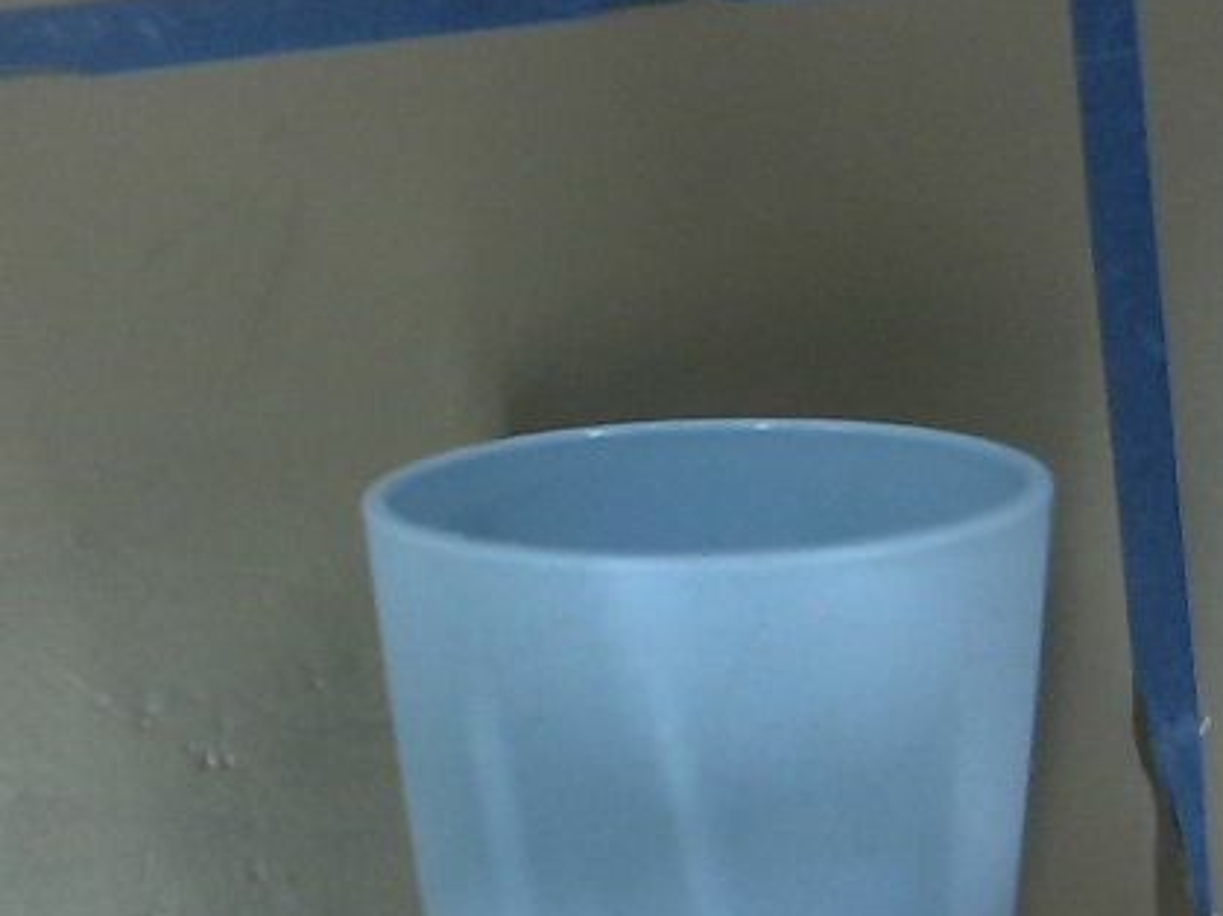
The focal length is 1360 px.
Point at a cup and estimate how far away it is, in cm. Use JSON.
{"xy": [709, 659], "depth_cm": 13.0}
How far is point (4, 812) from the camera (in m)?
0.196
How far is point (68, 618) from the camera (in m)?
0.193
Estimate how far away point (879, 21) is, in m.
0.194
